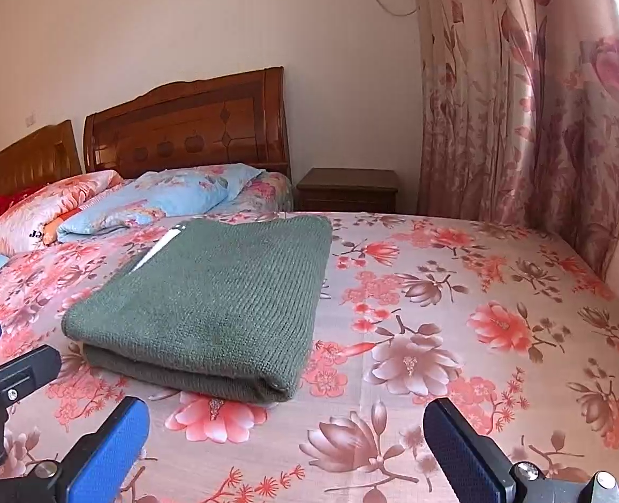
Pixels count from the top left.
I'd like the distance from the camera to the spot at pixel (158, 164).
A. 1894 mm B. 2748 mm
A
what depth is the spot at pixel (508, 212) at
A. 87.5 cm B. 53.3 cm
B
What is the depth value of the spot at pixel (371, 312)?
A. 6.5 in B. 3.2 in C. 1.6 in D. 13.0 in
D
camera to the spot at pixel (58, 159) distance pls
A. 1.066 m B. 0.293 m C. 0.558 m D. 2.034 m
D
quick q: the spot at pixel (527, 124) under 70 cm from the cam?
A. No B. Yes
B
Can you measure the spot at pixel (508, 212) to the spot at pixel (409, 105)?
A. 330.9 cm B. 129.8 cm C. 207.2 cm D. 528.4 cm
B
